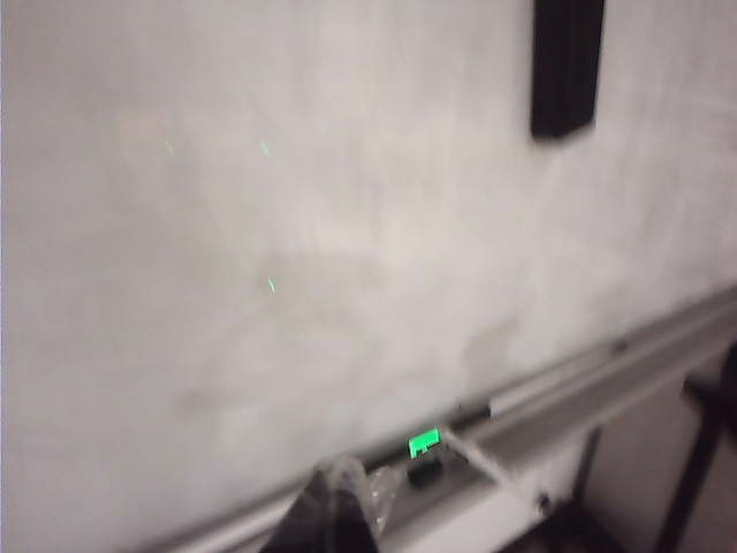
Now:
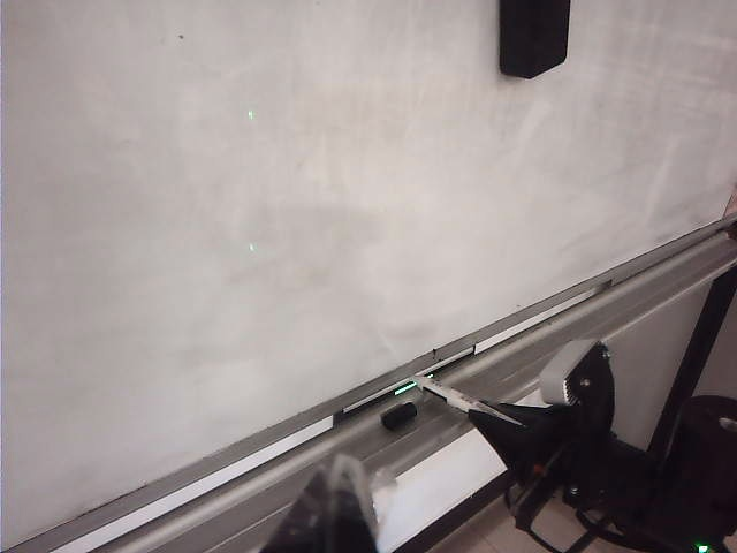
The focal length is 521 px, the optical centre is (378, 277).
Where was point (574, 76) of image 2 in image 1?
[600, 142]
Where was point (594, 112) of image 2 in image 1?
[617, 176]
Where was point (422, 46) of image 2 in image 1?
[460, 110]
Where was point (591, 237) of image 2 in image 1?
[610, 297]
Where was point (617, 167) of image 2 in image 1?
[638, 230]
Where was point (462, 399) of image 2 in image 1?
[481, 454]
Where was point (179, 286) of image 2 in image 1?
[218, 326]
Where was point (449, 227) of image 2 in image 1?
[475, 280]
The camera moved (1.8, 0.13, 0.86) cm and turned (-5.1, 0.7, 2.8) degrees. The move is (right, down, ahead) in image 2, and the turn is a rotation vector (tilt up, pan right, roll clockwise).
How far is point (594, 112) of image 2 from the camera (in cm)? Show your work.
Same point in image 1: (617, 176)
Lens distortion: small
Corrected for the turn = (617, 176) rotated by (5.1, -0.7, -2.8) degrees = (608, 116)
Shift in x = 608 − 594 = 14 px
Pixels from centre = 608 − 378 = 230 px
Depth = (focal length × move right − pixels from centre × move ahead) ÷ shift = (521 × 1.8 − 230 × 0.86) ÷ 14 = (937.8 − 197.8) ÷ 14 = 740 ÷ 14 = 52.9 cm
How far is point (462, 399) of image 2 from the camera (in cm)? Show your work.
Same point in image 1: (481, 454)
Lens distortion: small
Corrected for the turn = (481, 454) rotated by (5.1, -0.7, -2.8) degrees = (479, 398)
Shift in x = 479 − 462 = 17 px
Pixels from centre = 479 − 378 = 101 px
Depth = (focal length × move right − pixels from centre × move ahead) ÷ shift = (521 × 1.8 − 101 × 0.86) ÷ 17 = (937.8 − 86.86) ÷ 17 = 850.94 ÷ 17 = 50.1 cm
